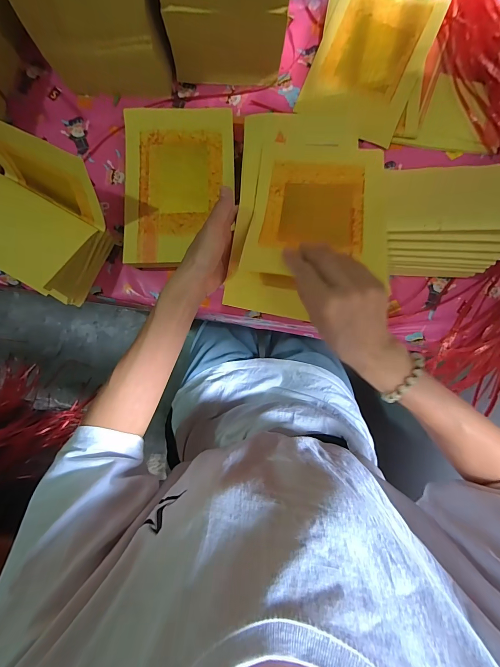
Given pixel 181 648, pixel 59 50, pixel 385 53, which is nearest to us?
pixel 181 648

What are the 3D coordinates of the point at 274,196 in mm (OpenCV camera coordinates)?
(33, -183, 401)

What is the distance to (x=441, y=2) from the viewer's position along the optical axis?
0.45m

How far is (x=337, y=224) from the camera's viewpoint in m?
0.37

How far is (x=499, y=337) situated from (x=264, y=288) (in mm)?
352

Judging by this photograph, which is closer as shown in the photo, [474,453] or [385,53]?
[474,453]

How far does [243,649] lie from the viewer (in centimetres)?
15.7

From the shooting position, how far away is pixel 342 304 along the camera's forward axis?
280mm

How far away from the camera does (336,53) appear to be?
46.6 centimetres

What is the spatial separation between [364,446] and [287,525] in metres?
0.31

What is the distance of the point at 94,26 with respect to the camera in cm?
37.8

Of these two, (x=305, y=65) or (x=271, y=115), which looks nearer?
(x=271, y=115)

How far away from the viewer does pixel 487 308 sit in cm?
44.1

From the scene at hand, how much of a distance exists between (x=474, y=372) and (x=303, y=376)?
0.912ft

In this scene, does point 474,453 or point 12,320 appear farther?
point 12,320

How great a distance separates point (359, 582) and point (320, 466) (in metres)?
0.11

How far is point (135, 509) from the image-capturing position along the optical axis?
0.991 feet

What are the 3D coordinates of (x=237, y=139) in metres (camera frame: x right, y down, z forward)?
(-0.018, -0.290, 0.447)

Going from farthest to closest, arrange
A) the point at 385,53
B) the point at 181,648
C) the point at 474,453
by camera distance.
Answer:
the point at 385,53 → the point at 474,453 → the point at 181,648

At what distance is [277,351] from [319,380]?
0.343 feet

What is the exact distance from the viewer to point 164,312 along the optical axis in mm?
330

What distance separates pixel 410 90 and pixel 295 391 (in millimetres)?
532

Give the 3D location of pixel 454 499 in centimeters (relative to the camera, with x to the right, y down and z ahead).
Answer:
(20.8, 16.9, 30.7)
